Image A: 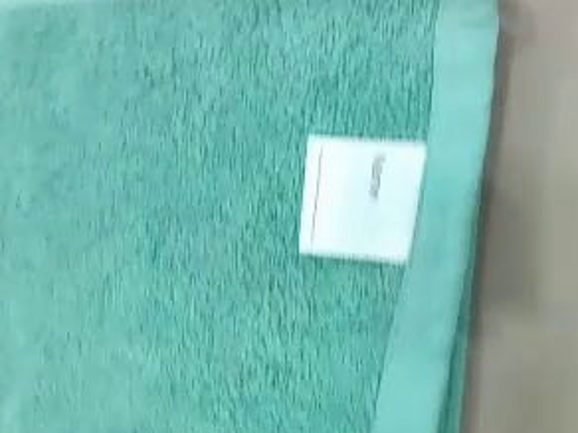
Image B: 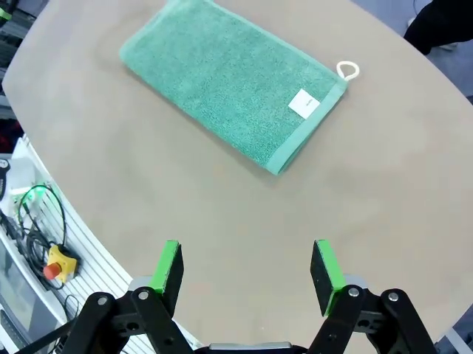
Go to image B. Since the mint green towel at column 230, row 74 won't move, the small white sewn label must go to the left in the image to meet it.
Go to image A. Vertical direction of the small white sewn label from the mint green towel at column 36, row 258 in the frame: up
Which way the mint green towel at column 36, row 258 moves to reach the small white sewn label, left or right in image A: right.
